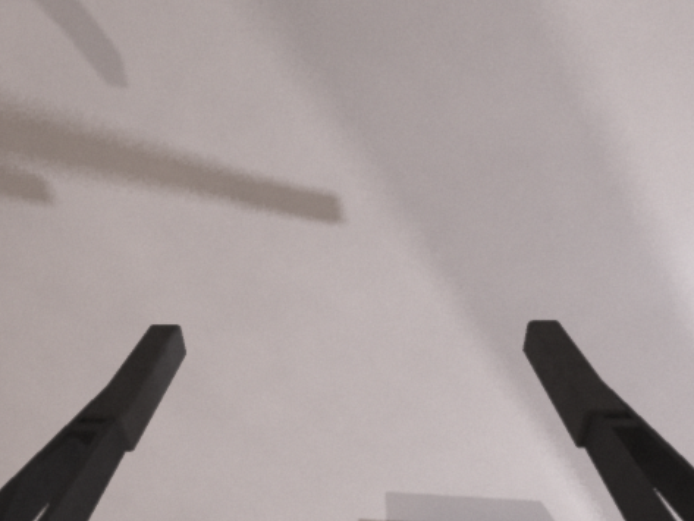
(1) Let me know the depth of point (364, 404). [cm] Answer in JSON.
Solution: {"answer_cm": 17.7}
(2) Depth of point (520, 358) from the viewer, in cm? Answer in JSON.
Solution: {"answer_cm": 16.0}
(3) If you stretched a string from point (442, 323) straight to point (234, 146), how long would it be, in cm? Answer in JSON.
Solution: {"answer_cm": 9.9}
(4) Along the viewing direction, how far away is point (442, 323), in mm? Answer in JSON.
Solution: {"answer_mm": 162}
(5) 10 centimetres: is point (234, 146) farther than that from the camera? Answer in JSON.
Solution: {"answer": true}
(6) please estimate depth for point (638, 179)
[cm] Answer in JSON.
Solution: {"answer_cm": 13.7}
